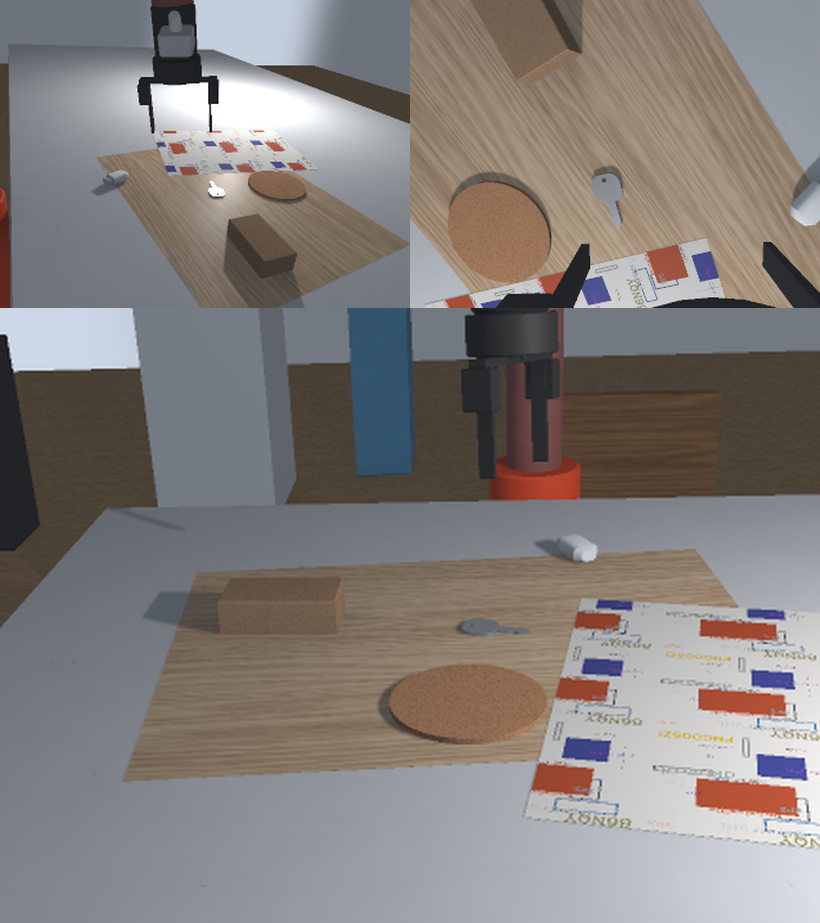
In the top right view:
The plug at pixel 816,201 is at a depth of 19.2 cm.
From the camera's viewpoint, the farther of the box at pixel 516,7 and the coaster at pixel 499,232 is the coaster.
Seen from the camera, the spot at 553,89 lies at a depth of 24.1 cm.
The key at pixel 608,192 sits 24.5 cm from the camera.
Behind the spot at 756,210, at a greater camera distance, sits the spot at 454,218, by 6.8 cm.
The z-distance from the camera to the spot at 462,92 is 26.2 cm.
